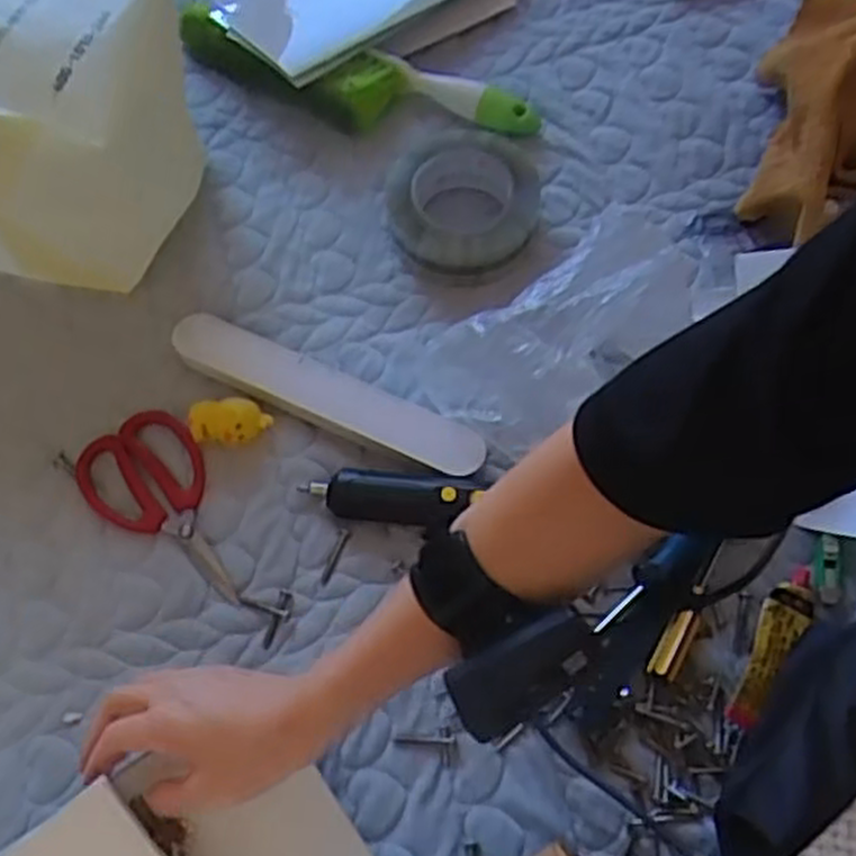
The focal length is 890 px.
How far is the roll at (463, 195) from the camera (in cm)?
71.7
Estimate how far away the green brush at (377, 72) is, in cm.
76.6
